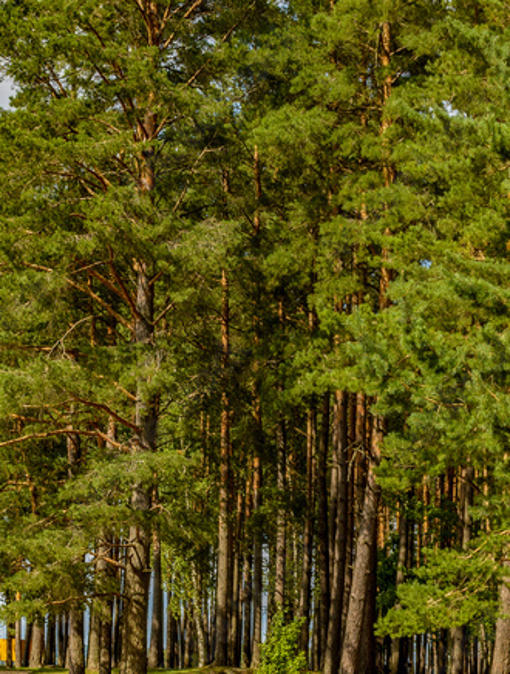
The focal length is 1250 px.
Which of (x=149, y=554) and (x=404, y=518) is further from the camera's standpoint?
(x=404, y=518)

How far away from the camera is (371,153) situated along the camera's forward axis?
25.4m

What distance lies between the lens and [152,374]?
24.9 m

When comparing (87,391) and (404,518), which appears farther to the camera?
(404,518)

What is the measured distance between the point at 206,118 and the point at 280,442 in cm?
1595

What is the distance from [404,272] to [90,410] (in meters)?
7.82

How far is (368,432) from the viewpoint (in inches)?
1136

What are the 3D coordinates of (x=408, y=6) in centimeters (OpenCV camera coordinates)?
(314, -667, 2579)

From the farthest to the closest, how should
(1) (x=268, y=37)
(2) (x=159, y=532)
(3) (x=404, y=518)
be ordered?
(3) (x=404, y=518), (1) (x=268, y=37), (2) (x=159, y=532)

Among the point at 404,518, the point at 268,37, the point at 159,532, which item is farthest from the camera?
the point at 404,518

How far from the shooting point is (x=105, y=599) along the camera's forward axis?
27752 mm

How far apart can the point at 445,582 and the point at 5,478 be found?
403 inches

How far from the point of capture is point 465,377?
18.7 metres

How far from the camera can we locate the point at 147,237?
25660mm

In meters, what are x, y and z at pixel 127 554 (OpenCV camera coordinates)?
(-2.72, 4.66, 26.89)

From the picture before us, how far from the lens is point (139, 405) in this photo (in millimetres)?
25624

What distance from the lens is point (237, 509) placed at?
1517 inches

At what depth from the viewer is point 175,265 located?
26125mm

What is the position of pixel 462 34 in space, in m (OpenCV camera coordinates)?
(3.56, -5.14, 21.58)

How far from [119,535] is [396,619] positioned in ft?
25.2

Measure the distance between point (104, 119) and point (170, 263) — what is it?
10.9ft

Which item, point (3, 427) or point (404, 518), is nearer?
point (3, 427)

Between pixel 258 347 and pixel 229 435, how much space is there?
451 cm
